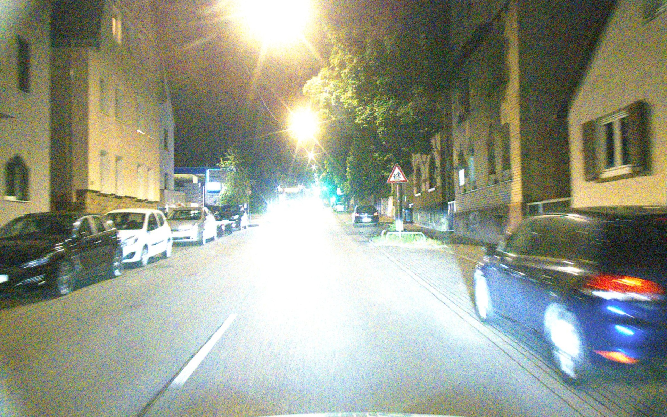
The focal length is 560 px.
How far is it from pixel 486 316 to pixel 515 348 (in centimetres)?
150

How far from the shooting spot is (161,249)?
53.8 feet

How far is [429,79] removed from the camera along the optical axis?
2002 cm

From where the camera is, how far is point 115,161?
23.5 meters

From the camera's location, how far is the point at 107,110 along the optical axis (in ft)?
75.5

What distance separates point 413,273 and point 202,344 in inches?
279

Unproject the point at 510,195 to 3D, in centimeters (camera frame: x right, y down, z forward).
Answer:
(559, -31, 1832)

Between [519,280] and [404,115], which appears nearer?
[519,280]

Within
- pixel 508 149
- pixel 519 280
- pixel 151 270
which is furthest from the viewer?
pixel 508 149

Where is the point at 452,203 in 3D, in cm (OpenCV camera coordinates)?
(548, -8, 2706)

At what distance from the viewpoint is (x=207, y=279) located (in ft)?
40.0

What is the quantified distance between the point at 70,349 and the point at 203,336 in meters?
1.48

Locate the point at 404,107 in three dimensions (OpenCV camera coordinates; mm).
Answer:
(2273, -3200, 19368)

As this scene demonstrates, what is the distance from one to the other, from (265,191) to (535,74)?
2089 inches

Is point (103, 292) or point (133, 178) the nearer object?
point (103, 292)

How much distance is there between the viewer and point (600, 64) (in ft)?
40.5

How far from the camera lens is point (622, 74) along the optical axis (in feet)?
37.5

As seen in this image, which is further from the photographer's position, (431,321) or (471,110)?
(471,110)

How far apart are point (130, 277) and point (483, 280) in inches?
341

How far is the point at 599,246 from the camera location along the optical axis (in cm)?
471

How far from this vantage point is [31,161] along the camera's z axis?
1660 cm

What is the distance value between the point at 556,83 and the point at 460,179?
27.7 ft

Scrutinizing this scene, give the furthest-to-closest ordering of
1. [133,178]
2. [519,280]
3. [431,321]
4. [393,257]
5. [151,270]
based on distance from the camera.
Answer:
[133,178], [393,257], [151,270], [431,321], [519,280]
